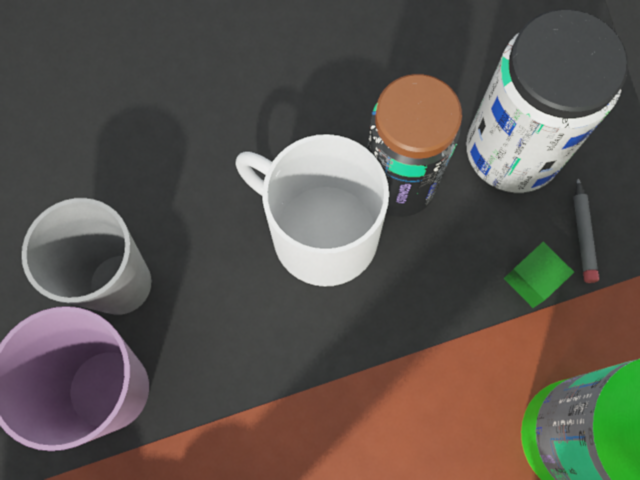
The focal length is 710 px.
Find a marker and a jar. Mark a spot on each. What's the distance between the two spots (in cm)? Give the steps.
Marker: pixel (585, 235), depth ≈ 58.4 cm
Jar: pixel (546, 98), depth ≈ 46.2 cm
Difference across the image ≈ 11.3 cm
Depth difference = 58.4 - 46.2 = 12.2 cm
Straight-line distance = sqrt(difference across the image^2 + depth difference^2) = sqrt(11.3^2 + 12.2^2) = 16.6 cm
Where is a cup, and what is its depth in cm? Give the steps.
Location: (86, 258)
Edge pixels: (25, 237), (147, 268)
Size in pixels = sqrt((147 - 25)^2 + (268 - 237)^2) = 126 px
True size ≈ 9.3 cm
Distance = focal length * true size / size in pixels = 710 * 9.3 / 126 = 52.4 cm
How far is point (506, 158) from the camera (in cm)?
54.7
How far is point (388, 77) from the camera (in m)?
0.637
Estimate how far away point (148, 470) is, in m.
0.546
